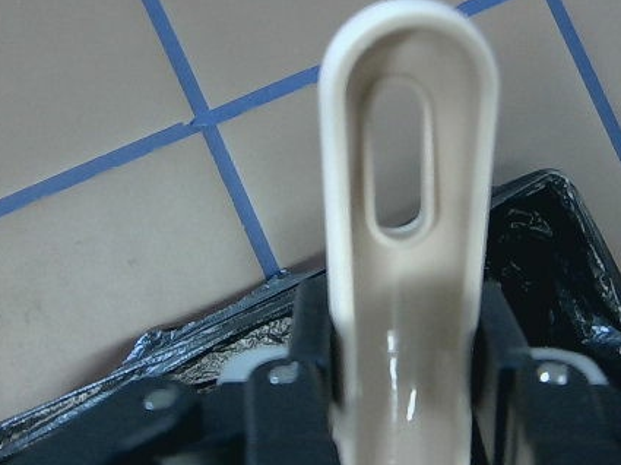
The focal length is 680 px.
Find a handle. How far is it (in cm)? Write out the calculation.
Pixel: (404, 282)
Edges: (328, 260), (482, 260)
Size in pixels = 482 - 328 = 154 px
Real size ≈ 3.2 cm
Distance from the camera = focal length · real size / size in pixels = 680 · 3.2 / 154 = 14.1 cm
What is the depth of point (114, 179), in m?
0.40
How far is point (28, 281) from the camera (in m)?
0.38
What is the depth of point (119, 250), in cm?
39.1
